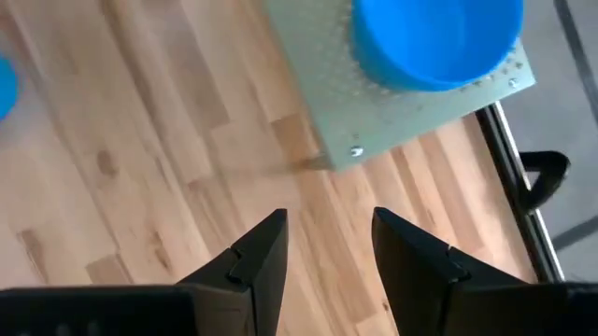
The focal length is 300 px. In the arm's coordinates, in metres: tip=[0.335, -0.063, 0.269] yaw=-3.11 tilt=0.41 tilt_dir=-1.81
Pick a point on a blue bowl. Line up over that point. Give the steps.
Blue bowl: at (433, 43)
Where the gripper would land: (286, 191)
Offset right in the picture: about 0.114 m
Offset up in the picture: about 0.130 m
Picture right, in the arm's axes = (cos(yaw), sin(yaw)) = (cos(-3.11), sin(-3.11)) = (-1.000, -0.032)
Picture up, in the arm's axes = (-sin(yaw), cos(yaw)) = (0.032, -1.000)
Move = offset right * picture right + offset up * picture up = 0.114 * (-1.000, -0.032) + 0.130 * (0.032, -1.000) = (-0.110, -0.134) m
Target = tip + move = (0.335, -0.063) + (-0.110, -0.134) = (0.225, -0.197) m
Distance to move = sqrt((-0.110)^2 + (-0.134)^2) = 0.173 m
Lined up before the move (within 0.02 m)? 0.173 >= 0.02, so no
